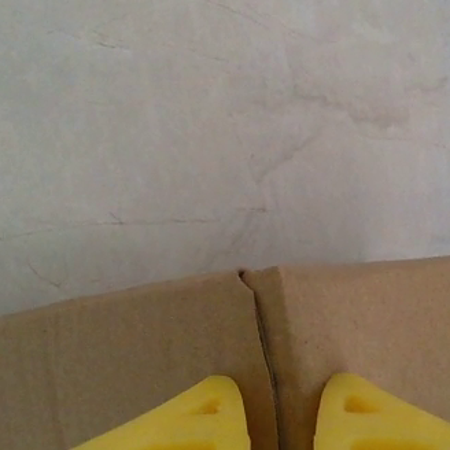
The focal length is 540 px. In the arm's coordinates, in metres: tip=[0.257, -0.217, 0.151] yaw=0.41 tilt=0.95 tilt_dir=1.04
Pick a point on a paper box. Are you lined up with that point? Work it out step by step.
Paper box: at (91, 357)
Going straight down, the gripper lands at: (279, 411)
Error right in the image ≈ -0.004 m
Error up in the image ≈ 0.002 m
Image right, in the arm's axes = (cos(yaw), sin(yaw)) = (cos(0.41), sin(0.41)) = (0.917, 0.399)
Image up, in the arm's axes = (-sin(yaw), cos(yaw)) = (-0.399, 0.917)
Move = error right × image right + error up × image up = -0.004 × (0.917, 0.399) + 0.002 × (-0.399, 0.917) = (-0.004, 0.000) m
New position = tip + move = (0.257, -0.217) + (-0.004, 0.000) = (0.253, -0.217) m
Distance to move = √((-0.004)² + 0.000²) = 0.004 m
Lined up (within 0.02 m)? 0.004 < 0.02, so yes
